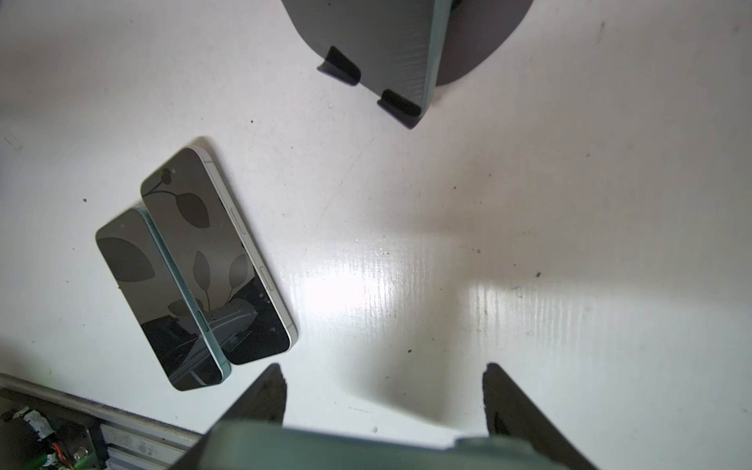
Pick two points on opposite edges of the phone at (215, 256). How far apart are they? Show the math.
Real span: about 14.6 cm
Opposite edges: (168, 160), (265, 356)
Span in the image = sqrt((265 - 168)^2 + (356 - 160)^2) = 219 px
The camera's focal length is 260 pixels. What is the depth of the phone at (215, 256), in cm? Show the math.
Depth = focal length * real span / span in the image = 260 * 14.6 / 219 = 17.3 cm
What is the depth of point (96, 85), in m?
0.197
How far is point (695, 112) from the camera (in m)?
0.107
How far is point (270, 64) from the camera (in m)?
0.155
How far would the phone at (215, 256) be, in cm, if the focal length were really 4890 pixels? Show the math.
Depth = focal length * real span / span in the image = 4890 * 14.6 / 219 = 326.0 cm
